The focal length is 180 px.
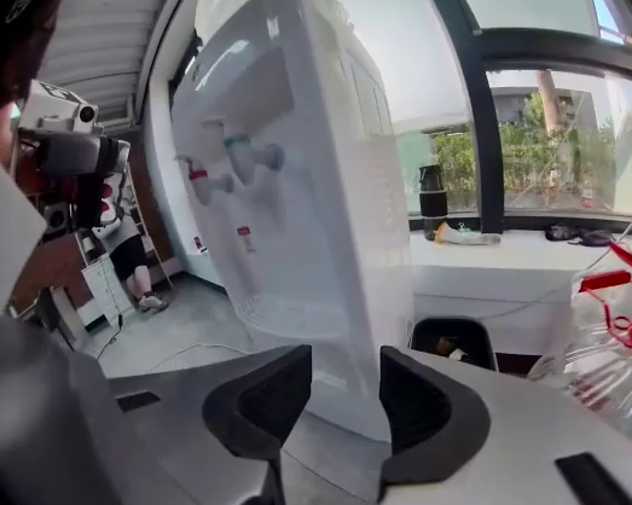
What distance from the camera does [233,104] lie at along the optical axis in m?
0.17

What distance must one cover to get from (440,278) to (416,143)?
532mm

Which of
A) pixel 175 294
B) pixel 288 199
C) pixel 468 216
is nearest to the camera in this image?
pixel 288 199

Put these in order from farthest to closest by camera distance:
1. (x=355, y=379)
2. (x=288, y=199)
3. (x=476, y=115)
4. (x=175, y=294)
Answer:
(x=175, y=294)
(x=476, y=115)
(x=355, y=379)
(x=288, y=199)

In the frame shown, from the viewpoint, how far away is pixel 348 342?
0.666 ft

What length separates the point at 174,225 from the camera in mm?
1972

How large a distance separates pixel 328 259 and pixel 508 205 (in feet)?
2.37

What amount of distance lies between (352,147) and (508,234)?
0.63 meters

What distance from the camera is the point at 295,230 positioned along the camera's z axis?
210 millimetres

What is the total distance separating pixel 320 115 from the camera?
128mm

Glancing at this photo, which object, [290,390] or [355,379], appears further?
[355,379]

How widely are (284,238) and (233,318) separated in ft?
3.77

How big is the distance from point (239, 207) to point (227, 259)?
0.11 m

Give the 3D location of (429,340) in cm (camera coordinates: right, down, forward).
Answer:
(30.5, 24.2, 40.9)

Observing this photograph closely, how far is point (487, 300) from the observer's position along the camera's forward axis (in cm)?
32.0

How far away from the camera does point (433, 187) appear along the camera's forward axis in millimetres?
469

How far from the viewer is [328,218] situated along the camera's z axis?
0.16 m

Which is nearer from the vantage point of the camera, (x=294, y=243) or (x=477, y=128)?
(x=294, y=243)

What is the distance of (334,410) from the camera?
34.3 centimetres

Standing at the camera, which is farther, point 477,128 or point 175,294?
point 175,294

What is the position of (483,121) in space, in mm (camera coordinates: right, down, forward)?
(485, -410, 344)

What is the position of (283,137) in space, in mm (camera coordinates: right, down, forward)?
(-34, -110, 162)

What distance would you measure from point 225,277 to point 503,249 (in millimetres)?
675
